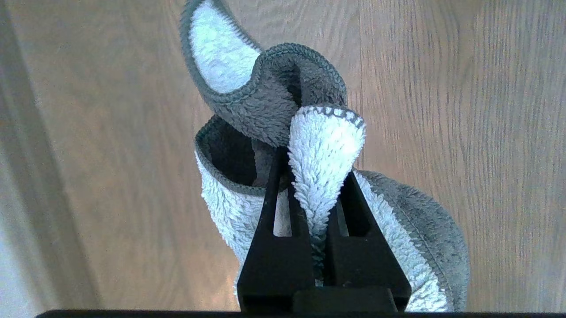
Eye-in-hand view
At what distance from the camera does the point at (x=535, y=255) appear?
A: 54.8 cm
B: 38.5 cm
C: 111.3 cm
D: 78.1 cm
Answer:
B
Need the closer of the point at (x=188, y=257) and the point at (x=171, y=103) to the camera.
A: the point at (x=171, y=103)
B: the point at (x=188, y=257)
Answer:
A
From the camera's point of view, is the point at (x=14, y=140) more than 20 cm away?
A: Yes
B: No
Answer:
A
the point at (x=483, y=265) further than 50 cm from cam
A: No
B: Yes
Answer:
A
What's the distance to the point at (x=543, y=201) from the camera position?
A: 75.8 cm
B: 52.5 cm
C: 36.3 cm
D: 25.1 cm
Answer:
C
